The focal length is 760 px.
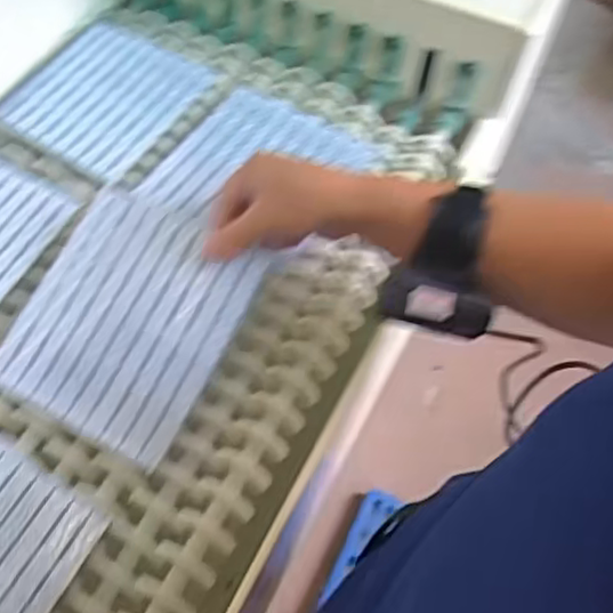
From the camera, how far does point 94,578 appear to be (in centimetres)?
48.3

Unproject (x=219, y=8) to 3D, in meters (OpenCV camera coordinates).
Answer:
(-0.090, -0.313, 0.765)

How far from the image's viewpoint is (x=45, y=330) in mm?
550

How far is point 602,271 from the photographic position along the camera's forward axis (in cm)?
48.5

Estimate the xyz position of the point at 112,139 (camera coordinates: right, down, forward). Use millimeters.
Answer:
(-175, -151, 660)

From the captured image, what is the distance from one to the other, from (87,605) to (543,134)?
1.888 metres

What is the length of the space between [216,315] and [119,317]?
72mm

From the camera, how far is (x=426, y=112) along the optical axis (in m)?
0.749

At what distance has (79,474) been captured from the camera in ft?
1.699

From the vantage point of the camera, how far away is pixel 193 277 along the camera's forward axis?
1.849 feet

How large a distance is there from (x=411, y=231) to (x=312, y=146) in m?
0.195

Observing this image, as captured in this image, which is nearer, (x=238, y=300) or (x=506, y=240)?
(x=506, y=240)

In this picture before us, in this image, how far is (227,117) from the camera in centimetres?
68.7

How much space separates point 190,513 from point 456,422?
113.7 cm

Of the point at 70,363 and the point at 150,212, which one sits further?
the point at 150,212

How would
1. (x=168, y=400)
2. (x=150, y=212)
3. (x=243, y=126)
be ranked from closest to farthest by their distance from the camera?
(x=168, y=400) < (x=150, y=212) < (x=243, y=126)

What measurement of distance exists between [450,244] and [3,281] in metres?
0.340

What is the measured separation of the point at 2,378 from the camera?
0.535 metres

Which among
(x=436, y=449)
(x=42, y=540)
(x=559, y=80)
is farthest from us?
(x=559, y=80)

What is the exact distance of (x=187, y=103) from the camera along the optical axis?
70.6 centimetres

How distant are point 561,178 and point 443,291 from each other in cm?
166.3

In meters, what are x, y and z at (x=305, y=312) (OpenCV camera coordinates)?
(-0.002, 0.003, 0.603)

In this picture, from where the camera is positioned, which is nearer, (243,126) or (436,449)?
(243,126)
